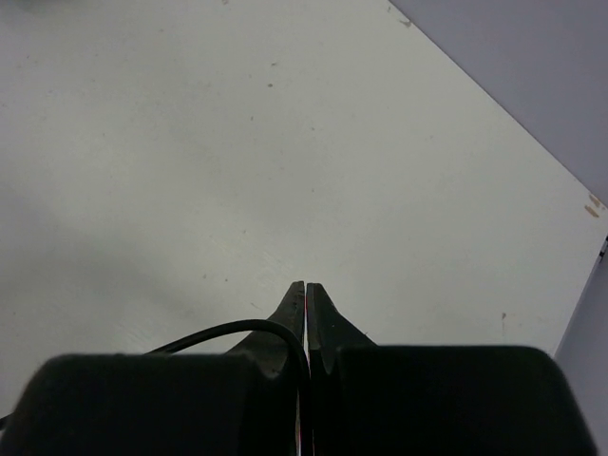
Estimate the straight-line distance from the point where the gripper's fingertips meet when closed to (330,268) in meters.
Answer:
0.29

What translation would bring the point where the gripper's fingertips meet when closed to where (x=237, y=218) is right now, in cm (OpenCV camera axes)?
(-7.7, -3.6, 26.2)

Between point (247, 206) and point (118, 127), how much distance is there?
15.5 centimetres

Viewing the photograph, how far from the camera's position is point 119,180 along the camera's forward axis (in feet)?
1.24

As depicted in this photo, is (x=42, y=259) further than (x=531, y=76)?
No

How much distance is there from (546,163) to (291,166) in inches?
15.63

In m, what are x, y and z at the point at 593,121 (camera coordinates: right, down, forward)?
(0.370, -0.142, 0.480)

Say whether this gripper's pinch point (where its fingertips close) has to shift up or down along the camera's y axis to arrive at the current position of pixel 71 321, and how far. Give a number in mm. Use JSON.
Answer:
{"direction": "down", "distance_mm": 64}

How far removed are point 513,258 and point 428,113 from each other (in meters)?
0.23

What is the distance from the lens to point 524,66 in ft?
1.54

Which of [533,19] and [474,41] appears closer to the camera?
[533,19]

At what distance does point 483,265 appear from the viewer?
19.89 inches

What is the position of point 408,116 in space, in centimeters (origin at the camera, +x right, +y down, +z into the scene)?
(13.0, -15.0, 48.9)

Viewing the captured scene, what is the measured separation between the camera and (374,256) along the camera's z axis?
0.46 m

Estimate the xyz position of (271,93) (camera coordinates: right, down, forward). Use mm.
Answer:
(-44, -160, 435)

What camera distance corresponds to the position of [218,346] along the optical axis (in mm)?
396

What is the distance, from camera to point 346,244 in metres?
0.45

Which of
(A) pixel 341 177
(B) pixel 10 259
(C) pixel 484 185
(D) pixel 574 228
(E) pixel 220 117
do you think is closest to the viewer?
(B) pixel 10 259

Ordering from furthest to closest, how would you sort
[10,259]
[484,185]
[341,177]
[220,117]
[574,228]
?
[574,228] > [484,185] > [341,177] > [220,117] > [10,259]

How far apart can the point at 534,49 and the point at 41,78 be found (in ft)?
1.79

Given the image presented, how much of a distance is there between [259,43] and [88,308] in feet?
1.12

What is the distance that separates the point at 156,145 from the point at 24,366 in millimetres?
243

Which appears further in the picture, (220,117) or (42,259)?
(220,117)

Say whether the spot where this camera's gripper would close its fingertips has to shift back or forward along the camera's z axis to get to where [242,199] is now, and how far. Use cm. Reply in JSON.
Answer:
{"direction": "forward", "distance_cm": 26.6}

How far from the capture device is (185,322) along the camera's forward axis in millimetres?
385

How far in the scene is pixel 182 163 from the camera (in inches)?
15.69

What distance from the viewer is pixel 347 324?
9.9 centimetres
